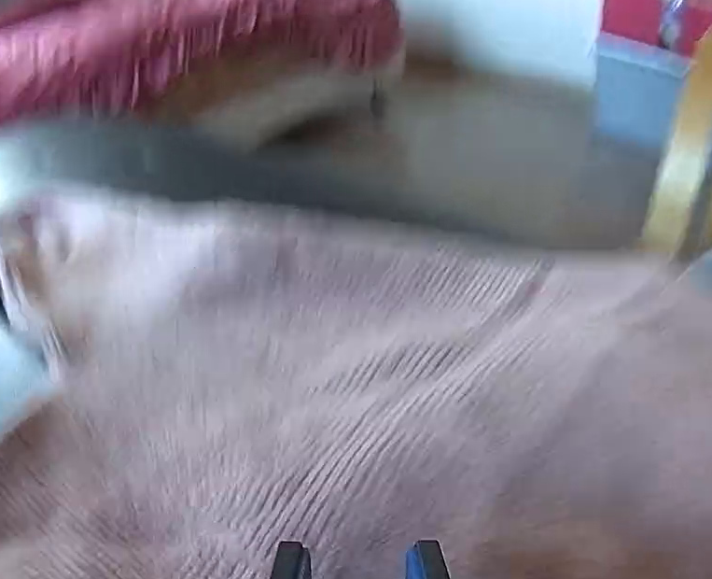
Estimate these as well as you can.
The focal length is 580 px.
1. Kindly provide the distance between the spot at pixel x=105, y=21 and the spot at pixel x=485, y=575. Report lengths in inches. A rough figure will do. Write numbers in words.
Sixty-five inches
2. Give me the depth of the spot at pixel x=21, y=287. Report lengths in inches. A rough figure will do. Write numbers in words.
Eleven inches
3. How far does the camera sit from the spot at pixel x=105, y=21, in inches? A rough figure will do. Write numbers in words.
Fifty-four inches
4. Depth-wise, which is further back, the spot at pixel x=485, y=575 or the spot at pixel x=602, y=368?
The spot at pixel x=602, y=368
